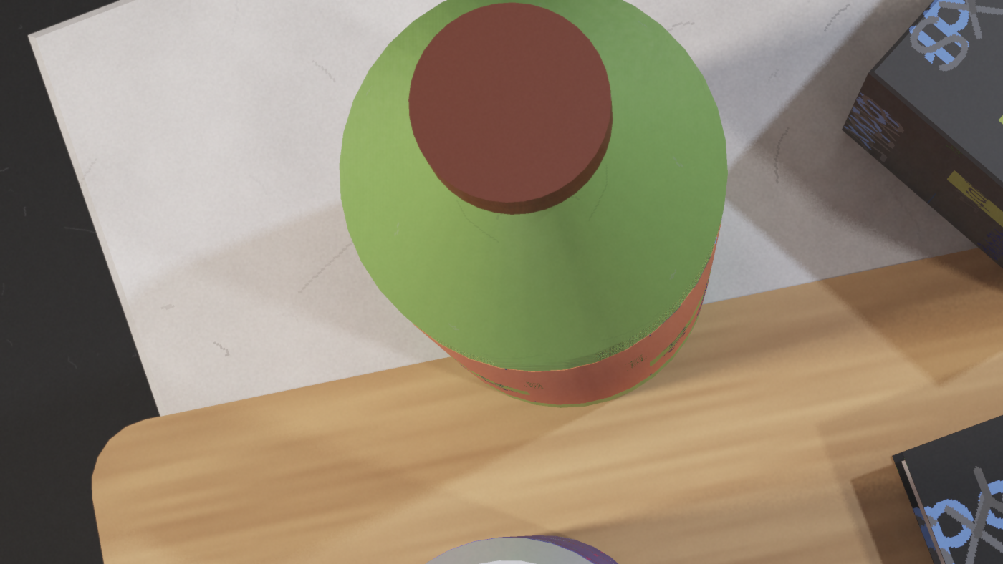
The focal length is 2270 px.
Camera distance of the bottle @ <539, 191> in cm? Number only.
Answer: 33.3
Camera-to-spot at pixel <989, 45> range in cm? Number only.
Answer: 47.0
How much is the distance from the bottle @ <539, 191> to the spot at pixel <425, 54> in cm? Number only.
Answer: 2.7
The spot at pixel <615, 370> farther than the spot at pixel <425, 54> by in cm? Number only.
Answer: 11.4
Range to the spot at pixel <347, 100> in cm? Number only.
Answer: 54.9
